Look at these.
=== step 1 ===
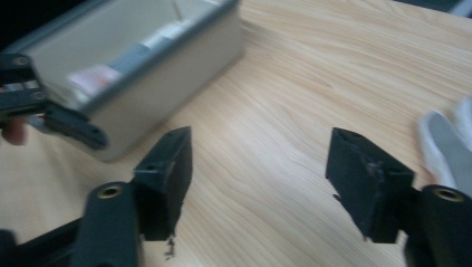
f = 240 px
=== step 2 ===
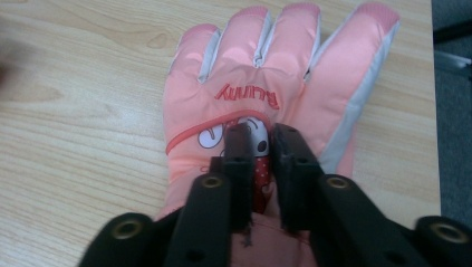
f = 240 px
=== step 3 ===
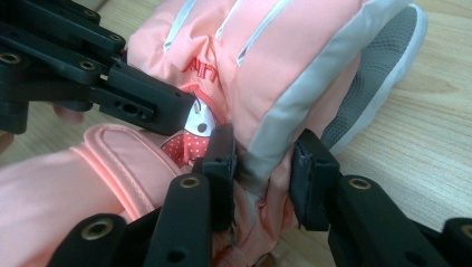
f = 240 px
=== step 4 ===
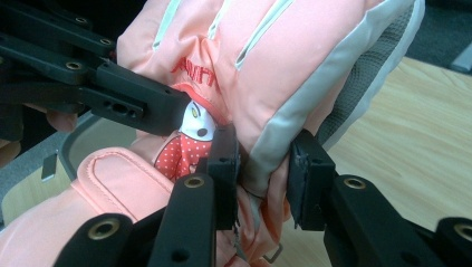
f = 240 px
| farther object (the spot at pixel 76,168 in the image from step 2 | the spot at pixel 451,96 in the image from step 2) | spot at pixel 451,96 in the image from step 2 |
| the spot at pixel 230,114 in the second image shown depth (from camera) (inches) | 4 |
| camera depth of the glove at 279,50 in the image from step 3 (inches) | 3 |
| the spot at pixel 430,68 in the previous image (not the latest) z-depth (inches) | 6 |
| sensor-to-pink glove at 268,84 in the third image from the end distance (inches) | 4 |
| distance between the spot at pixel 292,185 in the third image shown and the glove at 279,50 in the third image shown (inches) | 2 |
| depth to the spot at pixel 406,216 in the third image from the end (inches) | 5 |
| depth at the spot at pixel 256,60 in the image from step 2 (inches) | 5 |
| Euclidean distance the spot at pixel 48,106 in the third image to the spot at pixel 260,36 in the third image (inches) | 8 |
